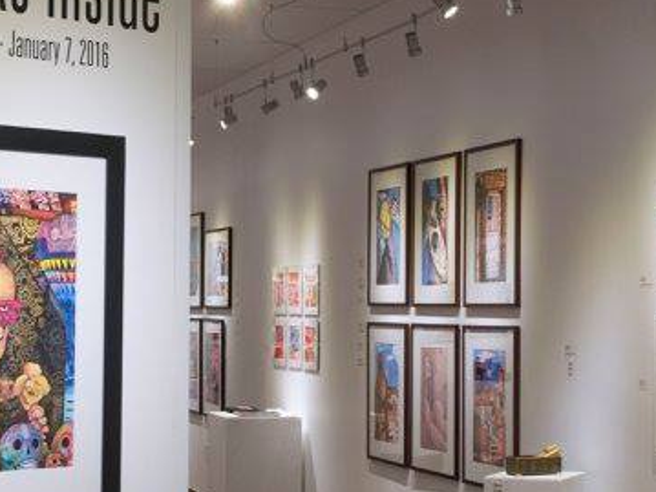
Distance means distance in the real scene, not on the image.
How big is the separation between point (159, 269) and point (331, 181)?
5485 millimetres

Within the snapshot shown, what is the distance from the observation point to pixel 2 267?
3.16m

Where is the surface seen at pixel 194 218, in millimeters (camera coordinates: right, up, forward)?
(-1220, 226, 11867)

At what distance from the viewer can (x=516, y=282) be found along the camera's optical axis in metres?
6.83

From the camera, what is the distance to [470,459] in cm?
719

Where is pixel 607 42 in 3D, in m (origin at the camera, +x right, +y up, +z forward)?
(1.12, 0.85, 6.27)

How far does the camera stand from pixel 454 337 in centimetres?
736

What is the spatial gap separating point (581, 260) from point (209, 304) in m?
5.37

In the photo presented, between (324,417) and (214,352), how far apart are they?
243cm

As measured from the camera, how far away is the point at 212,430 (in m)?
9.14

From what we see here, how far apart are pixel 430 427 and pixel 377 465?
0.78 m

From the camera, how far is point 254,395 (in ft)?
34.2

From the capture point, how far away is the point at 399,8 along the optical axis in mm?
8221

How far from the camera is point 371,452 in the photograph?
8.27 m

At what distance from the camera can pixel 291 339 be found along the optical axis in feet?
31.4

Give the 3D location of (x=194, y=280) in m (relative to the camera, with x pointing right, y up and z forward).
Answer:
(-1.20, -0.30, 11.64)
